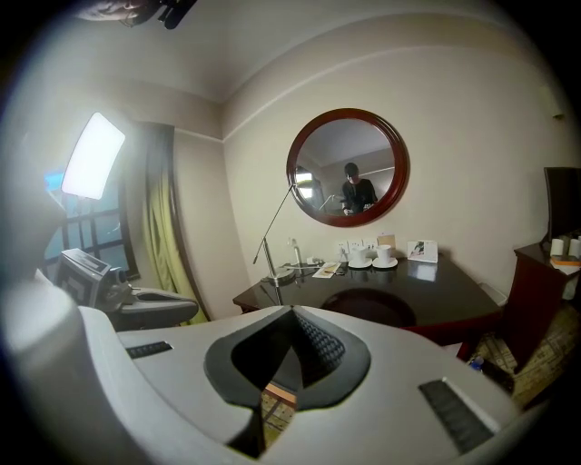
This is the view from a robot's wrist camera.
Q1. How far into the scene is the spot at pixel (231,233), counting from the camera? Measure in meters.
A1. 1.371 m

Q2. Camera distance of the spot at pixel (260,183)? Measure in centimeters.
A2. 114.8 cm

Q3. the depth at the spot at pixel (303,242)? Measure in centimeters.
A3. 104.3 cm

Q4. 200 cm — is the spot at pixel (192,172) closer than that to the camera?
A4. yes

